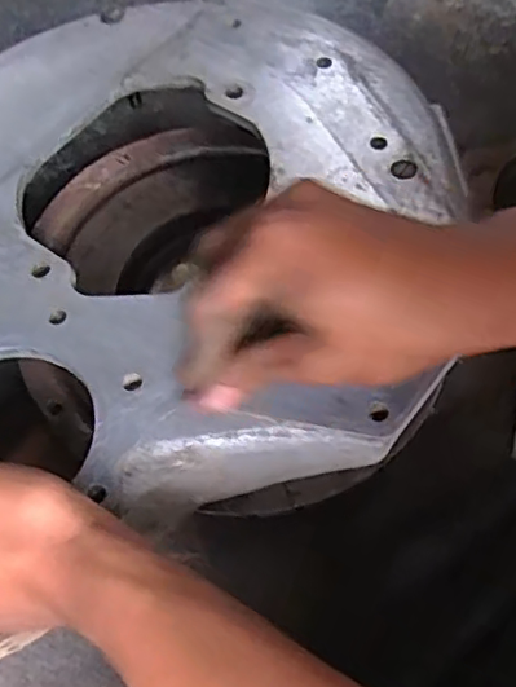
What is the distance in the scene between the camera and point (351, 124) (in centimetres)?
44.7

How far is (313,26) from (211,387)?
0.275 metres

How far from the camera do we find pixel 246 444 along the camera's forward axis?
34.9cm

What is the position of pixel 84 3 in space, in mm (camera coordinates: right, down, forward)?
(-147, -286, 653)

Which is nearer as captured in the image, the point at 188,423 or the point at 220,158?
the point at 188,423

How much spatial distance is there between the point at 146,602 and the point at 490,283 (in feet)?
0.568

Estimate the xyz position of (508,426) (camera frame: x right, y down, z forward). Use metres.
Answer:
(0.143, 0.048, 0.429)

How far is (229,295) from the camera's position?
0.317 m

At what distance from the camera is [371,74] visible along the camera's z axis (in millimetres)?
470

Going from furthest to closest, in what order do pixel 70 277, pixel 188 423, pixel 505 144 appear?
pixel 505 144, pixel 70 277, pixel 188 423

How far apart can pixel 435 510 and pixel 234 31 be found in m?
0.326

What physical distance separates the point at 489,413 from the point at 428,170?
14.2 centimetres

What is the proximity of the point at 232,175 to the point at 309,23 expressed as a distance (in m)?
0.105

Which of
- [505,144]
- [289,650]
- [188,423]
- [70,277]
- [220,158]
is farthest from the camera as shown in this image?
[505,144]

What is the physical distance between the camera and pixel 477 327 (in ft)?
0.965

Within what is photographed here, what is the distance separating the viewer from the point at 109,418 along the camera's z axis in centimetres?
35.4

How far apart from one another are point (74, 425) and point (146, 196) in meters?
0.168

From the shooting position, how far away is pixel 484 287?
11.41 inches

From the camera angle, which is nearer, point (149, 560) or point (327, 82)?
point (149, 560)

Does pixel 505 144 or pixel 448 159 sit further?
pixel 505 144

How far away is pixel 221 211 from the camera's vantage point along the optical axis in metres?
0.509

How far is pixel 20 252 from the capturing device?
41.2cm

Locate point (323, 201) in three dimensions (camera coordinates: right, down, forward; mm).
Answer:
(27, -58, 315)
